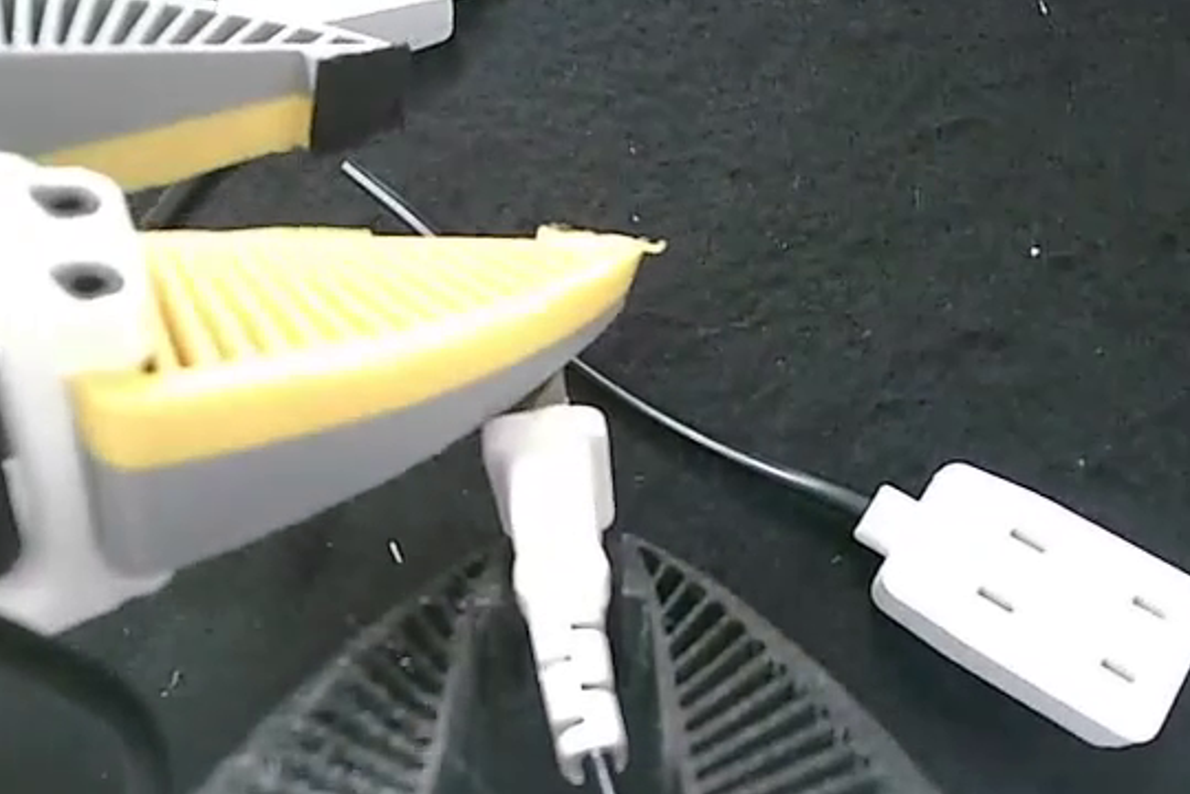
The estimated width of the white outlet socket is 0.031 meters.
A straight line from the white outlet socket @ (1043, 603) to the white two-prong plug @ (554, 523) would be 0.089 meters long.
